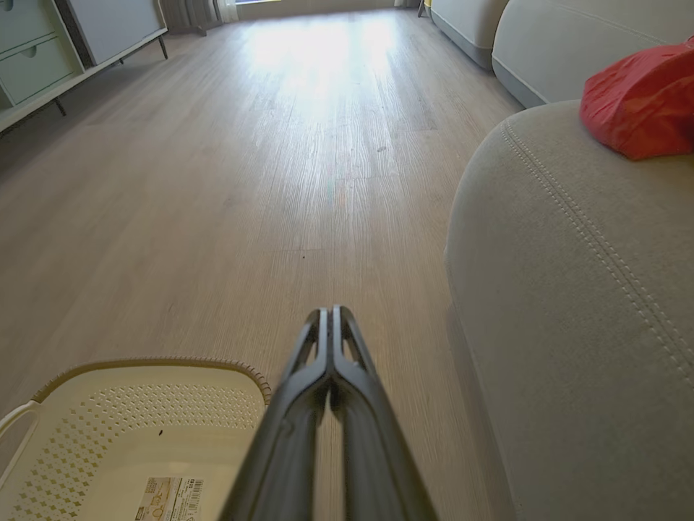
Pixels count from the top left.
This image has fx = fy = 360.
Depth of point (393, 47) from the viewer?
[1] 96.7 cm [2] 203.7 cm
2
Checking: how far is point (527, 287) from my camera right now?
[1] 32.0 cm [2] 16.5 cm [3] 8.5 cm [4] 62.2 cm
1
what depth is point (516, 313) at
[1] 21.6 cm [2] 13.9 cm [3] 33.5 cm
3
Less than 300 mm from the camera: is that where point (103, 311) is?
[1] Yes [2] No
2
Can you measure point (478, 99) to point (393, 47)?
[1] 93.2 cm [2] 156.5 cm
1
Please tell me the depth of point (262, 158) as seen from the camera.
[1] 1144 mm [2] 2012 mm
1
